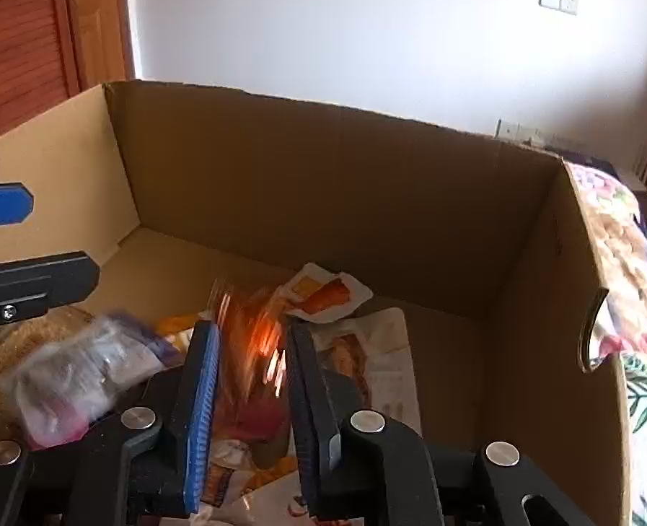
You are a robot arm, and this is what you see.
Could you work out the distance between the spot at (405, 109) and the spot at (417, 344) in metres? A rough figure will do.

1.7 meters

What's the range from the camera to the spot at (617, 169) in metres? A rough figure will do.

1.6 meters

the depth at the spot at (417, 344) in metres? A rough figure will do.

0.3 meters

